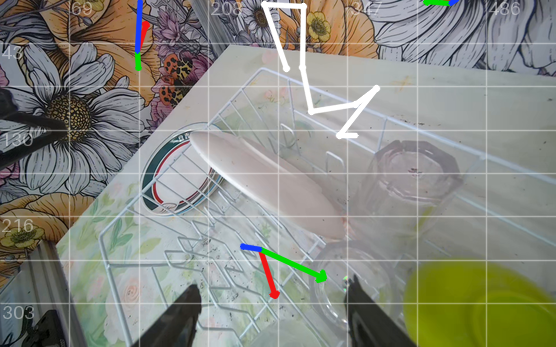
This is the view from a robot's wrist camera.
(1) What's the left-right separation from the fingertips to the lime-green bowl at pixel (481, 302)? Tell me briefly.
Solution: 15.7 cm to the right or so.
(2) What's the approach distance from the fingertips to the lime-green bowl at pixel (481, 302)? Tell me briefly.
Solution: 2.8 cm or so.
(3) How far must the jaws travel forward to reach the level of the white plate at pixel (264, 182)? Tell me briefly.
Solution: 6.9 cm forward.
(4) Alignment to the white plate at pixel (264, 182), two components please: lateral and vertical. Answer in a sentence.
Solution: You'd go 0.4 cm to the left and 2.2 cm up.
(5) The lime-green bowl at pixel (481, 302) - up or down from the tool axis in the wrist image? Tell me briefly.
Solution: Direction: down.
